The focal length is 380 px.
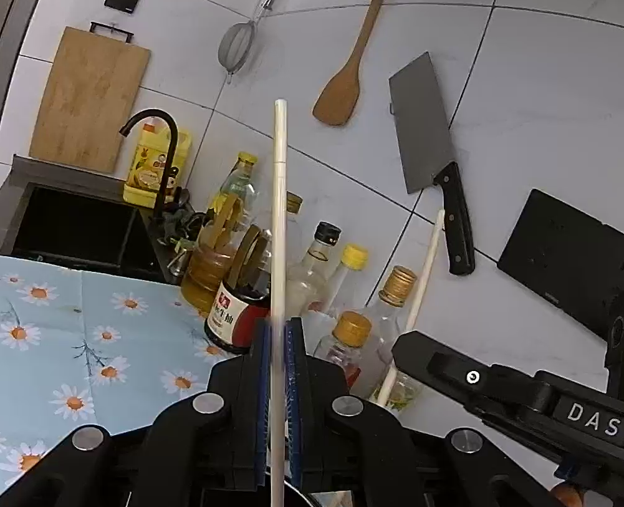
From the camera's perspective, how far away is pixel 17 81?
27.99 inches

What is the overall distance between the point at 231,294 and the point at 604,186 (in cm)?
50.2

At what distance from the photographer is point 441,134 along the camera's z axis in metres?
0.427

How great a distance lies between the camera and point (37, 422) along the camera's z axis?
29.5cm

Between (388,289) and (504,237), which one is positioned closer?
(504,237)

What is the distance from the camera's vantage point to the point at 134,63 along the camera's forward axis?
85.3 cm

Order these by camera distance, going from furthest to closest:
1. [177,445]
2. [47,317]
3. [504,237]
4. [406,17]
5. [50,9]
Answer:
[50,9], [406,17], [47,317], [504,237], [177,445]

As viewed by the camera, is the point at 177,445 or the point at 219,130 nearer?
the point at 177,445

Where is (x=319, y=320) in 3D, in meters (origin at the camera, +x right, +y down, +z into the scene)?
(0.010, 0.087, 0.494)

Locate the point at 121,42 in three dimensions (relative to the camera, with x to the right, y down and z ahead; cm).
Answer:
(-49.0, -55.3, 80.8)

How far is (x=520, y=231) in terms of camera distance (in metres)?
0.348

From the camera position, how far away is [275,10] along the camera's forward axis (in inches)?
33.60

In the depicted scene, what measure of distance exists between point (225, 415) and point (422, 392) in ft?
1.268

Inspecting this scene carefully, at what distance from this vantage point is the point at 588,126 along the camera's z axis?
297mm

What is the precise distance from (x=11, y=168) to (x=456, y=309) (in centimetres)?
108.9

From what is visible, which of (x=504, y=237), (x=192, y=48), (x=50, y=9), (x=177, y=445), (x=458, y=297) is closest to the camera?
(x=177, y=445)

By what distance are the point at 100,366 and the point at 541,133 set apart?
0.582 meters

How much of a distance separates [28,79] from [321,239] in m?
0.888

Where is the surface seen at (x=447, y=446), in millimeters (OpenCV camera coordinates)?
(28, 40, 69)

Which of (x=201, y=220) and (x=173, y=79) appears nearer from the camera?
(x=201, y=220)

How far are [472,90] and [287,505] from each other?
462 millimetres

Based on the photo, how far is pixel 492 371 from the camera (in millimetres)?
134

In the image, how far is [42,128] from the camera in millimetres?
791
